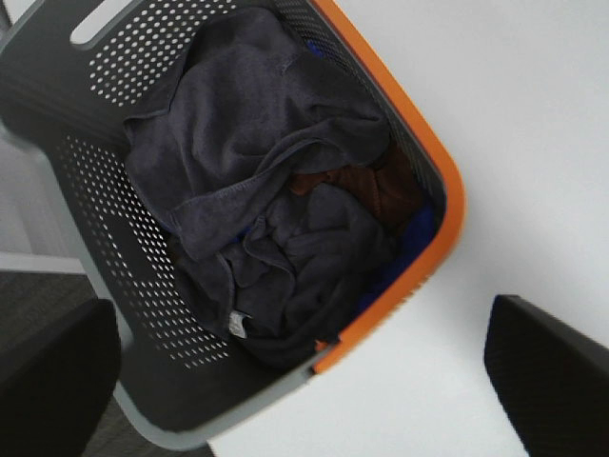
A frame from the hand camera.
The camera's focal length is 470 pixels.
> Compute the depth of the dark grey towel at (x=258, y=182) in camera coordinates. Answer in cm.
About 37.1cm from the camera.
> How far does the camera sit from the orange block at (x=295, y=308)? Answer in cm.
I don't see any orange block in this image.
